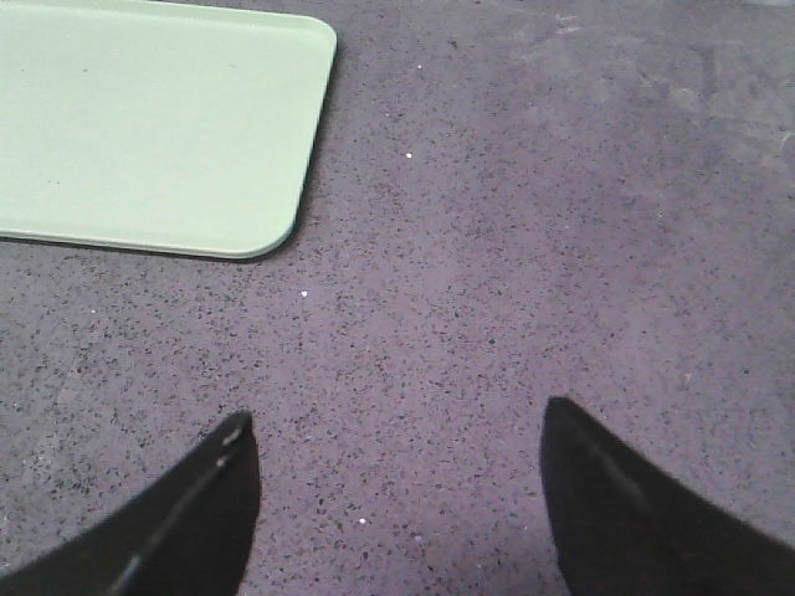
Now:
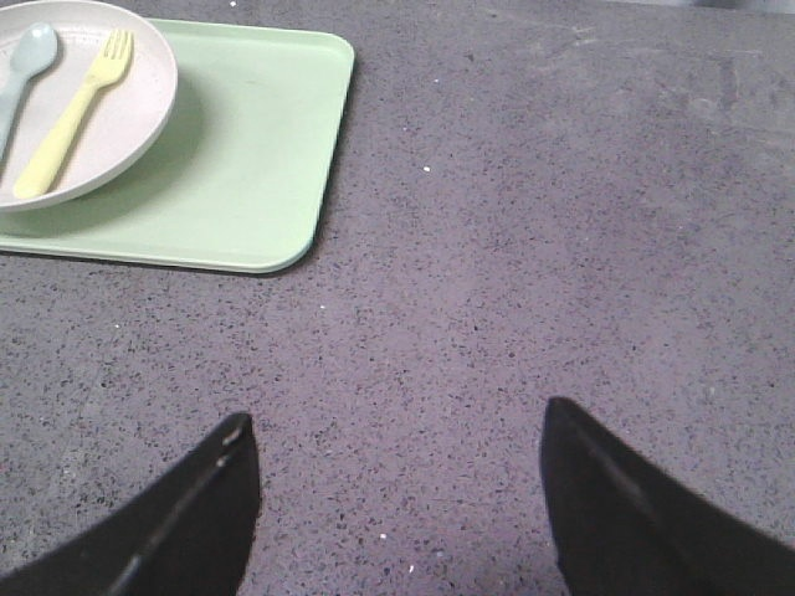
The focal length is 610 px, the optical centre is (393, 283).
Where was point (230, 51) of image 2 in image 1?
[210, 34]
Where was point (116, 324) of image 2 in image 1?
[92, 310]
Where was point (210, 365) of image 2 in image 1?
[188, 351]
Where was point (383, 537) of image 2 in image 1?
[362, 521]
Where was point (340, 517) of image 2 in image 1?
[320, 502]
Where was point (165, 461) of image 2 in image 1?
[143, 447]
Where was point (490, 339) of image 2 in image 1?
[470, 326]
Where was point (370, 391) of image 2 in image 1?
[351, 377]
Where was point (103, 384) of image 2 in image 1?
[79, 370]
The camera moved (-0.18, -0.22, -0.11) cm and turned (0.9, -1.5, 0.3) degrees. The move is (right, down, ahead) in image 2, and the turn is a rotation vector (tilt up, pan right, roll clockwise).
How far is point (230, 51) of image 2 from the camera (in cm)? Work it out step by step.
Match in image 1: (210, 34)
Lens distortion: small
With the camera's turn undone = (210, 34) rotated by (-0.9, 1.5, -0.3) degrees = (227, 48)
Shift in x = 227 - 230 = -3 px, too small to triangulate
Depth ≈ 53.5 cm
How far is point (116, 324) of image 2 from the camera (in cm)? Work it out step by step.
Match in image 1: (92, 310)
Lens distortion: small
With the camera's turn undone = (92, 310) rotated by (-0.9, 1.5, -0.3) degrees = (112, 321)
Shift in x = 112 - 116 = -4 px, too small to triangulate
Depth ≈ 36.7 cm
